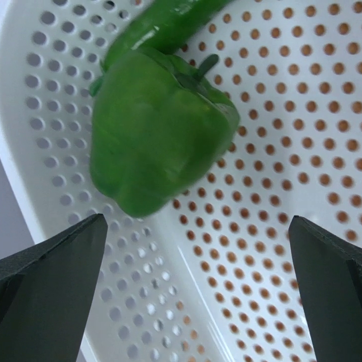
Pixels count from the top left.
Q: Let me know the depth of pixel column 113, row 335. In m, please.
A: The camera is 0.173 m from pixel column 113, row 335.
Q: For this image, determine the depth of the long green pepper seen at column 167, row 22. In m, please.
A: Its depth is about 0.182 m.
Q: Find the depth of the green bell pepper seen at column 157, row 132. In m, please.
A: 0.153 m from the camera.
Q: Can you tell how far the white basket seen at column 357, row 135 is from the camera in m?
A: Roughly 0.173 m.
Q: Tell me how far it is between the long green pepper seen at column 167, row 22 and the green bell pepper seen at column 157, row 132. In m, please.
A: About 0.071 m, straight-line.
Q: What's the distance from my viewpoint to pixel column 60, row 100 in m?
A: It's about 0.194 m away.
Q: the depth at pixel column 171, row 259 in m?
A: It's about 0.223 m away.
